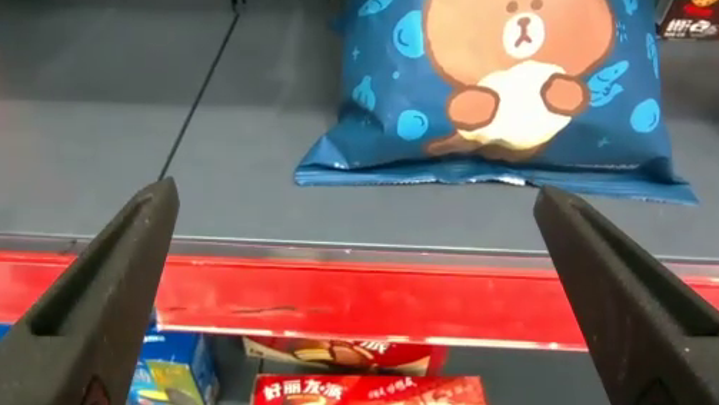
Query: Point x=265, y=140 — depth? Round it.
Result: Maybe 11 inches.
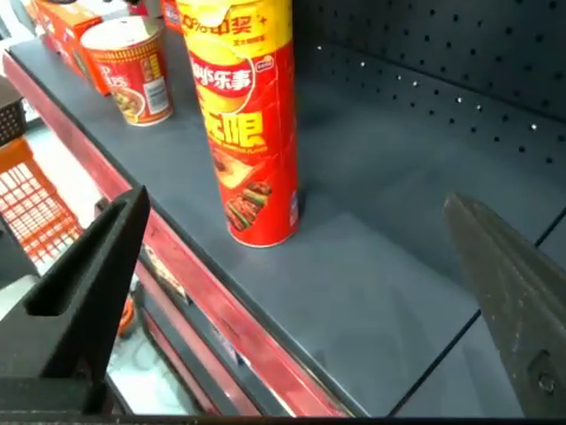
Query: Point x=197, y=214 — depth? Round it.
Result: Maybe 15 inches.
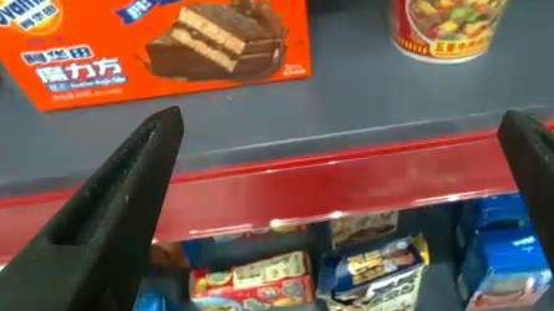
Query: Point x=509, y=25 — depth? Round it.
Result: Maybe 10 inches.
